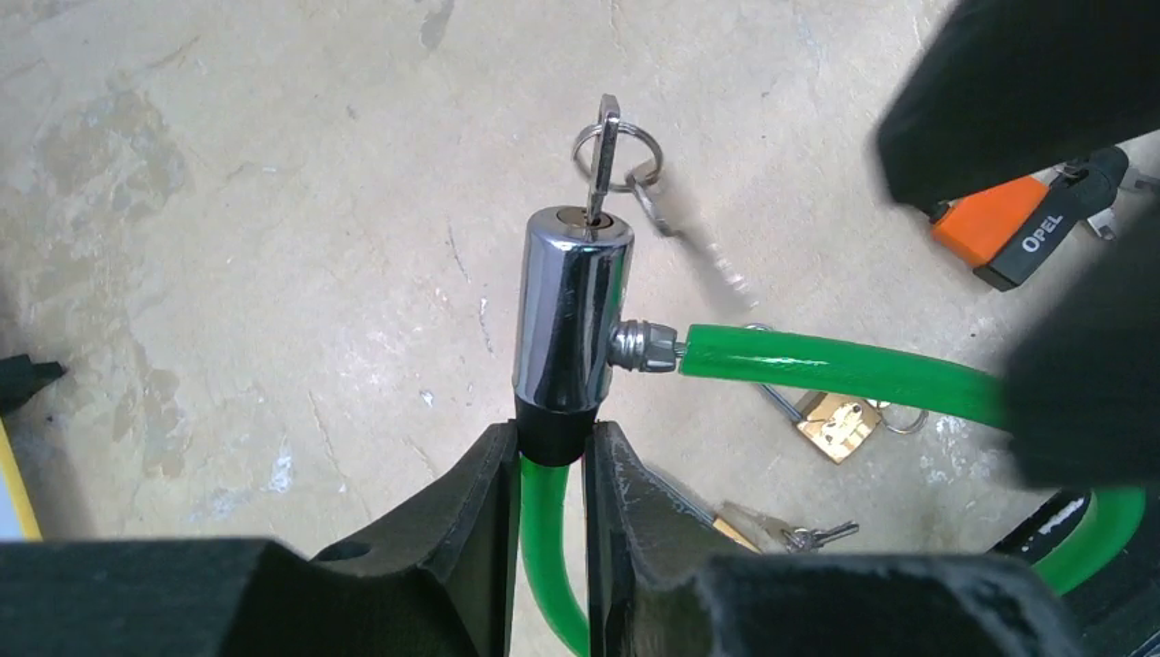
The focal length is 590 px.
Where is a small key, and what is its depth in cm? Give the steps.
Position in the image: (666, 204)
Opposite edges: (641, 164), (737, 312)
Size in pixels = sqrt((737 - 641)**2 + (312 - 164)**2) = 176 px
Physical size ~ 8.7 cm
Distance from the camera = focal length * physical size / size in pixels = 590 * 8.7 / 176 = 29.2 cm
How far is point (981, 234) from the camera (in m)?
0.254
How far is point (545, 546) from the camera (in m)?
0.144
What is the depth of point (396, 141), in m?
0.305
